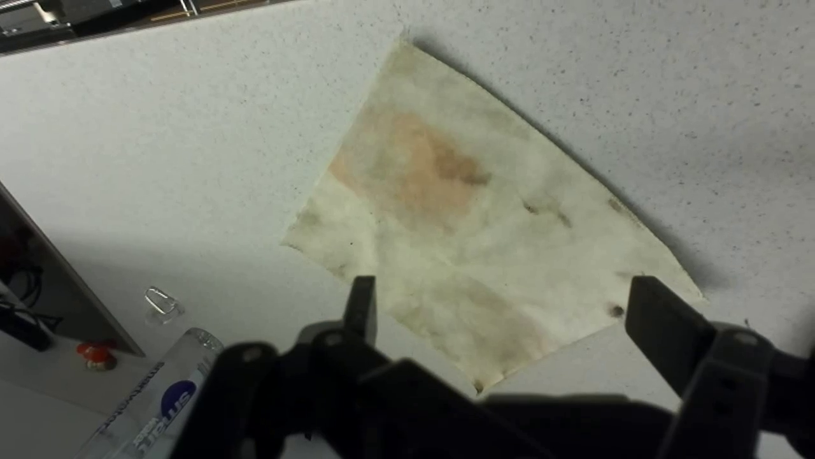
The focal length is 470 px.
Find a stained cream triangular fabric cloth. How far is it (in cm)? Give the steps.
Location: (454, 209)
Endpoints: (345, 137), (599, 329)
Apparent size = sqrt((599 - 345)**2 + (329 - 137)**2) = 318 px
True size ~ 28.4 cm
Depth = focal length * true size / apparent size = 470 * 28.4 / 318 = 42.0 cm
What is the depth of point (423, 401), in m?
0.09
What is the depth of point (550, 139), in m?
0.34
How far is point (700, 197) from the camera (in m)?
0.32
